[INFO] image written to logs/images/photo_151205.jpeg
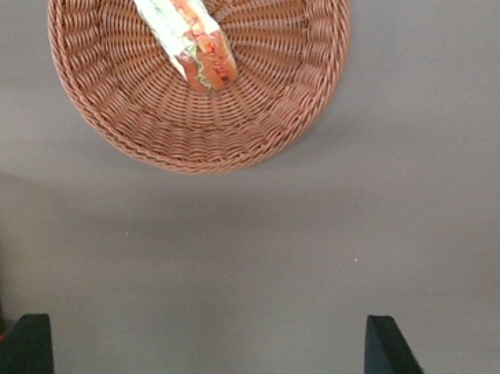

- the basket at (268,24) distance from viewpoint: 54.2 cm.
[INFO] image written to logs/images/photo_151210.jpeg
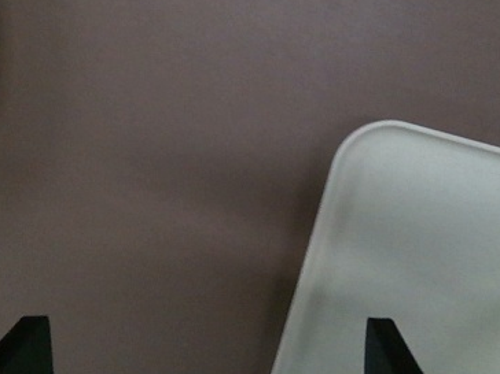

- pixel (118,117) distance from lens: 34.4 cm.
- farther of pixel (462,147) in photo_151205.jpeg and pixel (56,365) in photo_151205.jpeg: Pixel (56,365) in photo_151205.jpeg.
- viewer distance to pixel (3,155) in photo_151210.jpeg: 36.1 cm.
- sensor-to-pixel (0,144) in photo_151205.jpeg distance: 61.4 cm.
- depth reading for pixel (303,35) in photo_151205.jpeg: 54.1 cm.
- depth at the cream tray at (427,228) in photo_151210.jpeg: 32.5 cm.
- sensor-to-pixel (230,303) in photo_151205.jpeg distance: 66.7 cm.
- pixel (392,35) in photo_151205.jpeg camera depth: 55.2 cm.
